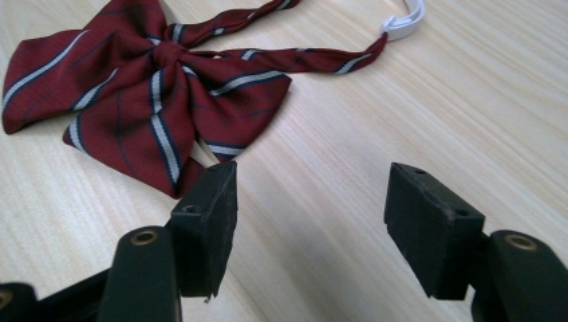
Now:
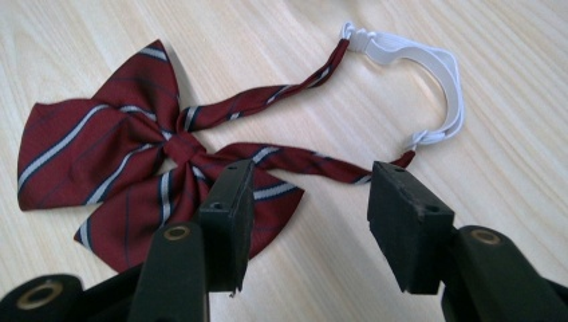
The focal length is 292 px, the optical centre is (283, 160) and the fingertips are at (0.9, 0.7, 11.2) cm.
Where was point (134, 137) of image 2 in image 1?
[123, 48]
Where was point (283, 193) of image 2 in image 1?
[271, 78]
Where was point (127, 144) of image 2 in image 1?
[117, 56]
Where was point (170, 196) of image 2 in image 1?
[161, 96]
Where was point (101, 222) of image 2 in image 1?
[91, 121]
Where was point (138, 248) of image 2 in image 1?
[131, 143]
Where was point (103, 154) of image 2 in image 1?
[92, 66]
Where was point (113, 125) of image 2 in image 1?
[102, 40]
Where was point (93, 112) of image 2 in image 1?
[82, 34]
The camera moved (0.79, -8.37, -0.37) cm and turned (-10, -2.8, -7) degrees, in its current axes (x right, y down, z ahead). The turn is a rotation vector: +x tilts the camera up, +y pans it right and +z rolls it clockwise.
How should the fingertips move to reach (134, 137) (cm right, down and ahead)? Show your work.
Match in image 1: (123, 48)
Lens distortion: small
Corrected for the turn = (123, 48) rotated by (10, 2.8, 7) degrees = (146, -31)
Disparity in y = -31 − 137 = -168 px
Pixels from centre = -31 − 160 = -191 px
Depth = (focal length × move down − pixels from centre × move ahead) ÷ disparity = (292 × (-8.37) − (-191) × (-0.37)) ÷ (-168) = (-2444.04 − 70.67) ÷ (-168) = -2514.71 ÷ (-168) = 15.0 cm
Right of the camera = (x − centre x) × depth ÷ focal length = (134 − 283) × 15.0 ÷ 292 = -7.7 cm
Down from the camera = (y − centre y) × depth ÷ focal length = (137 − 160) × 15.0 ÷ 292 = -1.2 cm
Offset = (right, down, depth) − fingertips = (-7.7, -1.2, 15.0) − (0.9, 0.7, 11.2) = (-8.6, -1.9, 3.8) cm
Between the fingers? no
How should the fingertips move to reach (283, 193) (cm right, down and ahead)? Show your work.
Match in image 1: (271, 78)
Lens distortion: small
Corrected for the turn = (271, 78) rotated by (10, 2.8, 7) degrees = (299, 20)
Disparity in y = 20 − 193 = -173 px
Pixels from centre = 20 − 160 = -140 px
Depth = (focal length × move down − pixels from centre × move ahead) ÷ disparity = (292 × (-8.37) − (-140) × (-0.37)) ÷ (-173) = (-2444.04 − 51.8) ÷ (-173) = -2495.84 ÷ (-173) = 14.4 cm
Right of the camera = (x − centre x) × depth ÷ focal length = (283 − 283) × 14.4 ÷ 292 = 0.0 cm
Down from the camera = (y − centre y) × depth ÷ focal length = (193 − 160) × 14.4 ÷ 292 = 1.6 cm
Offset = (right, down, depth) − fingertips = (0.0, 1.6, 14.4) − (0.9, 0.7, 11.2) = (-0.9, 0.9, 3.2) cm
Between the fingers? no
